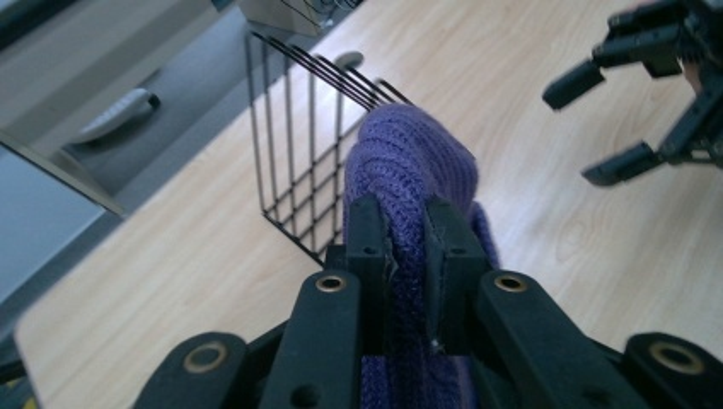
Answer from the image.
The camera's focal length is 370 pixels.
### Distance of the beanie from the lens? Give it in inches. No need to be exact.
4 in

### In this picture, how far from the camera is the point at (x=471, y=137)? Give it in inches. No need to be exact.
16 in

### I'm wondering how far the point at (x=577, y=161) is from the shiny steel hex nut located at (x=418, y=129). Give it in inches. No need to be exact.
This photo doesn't show any shiny steel hex nut.

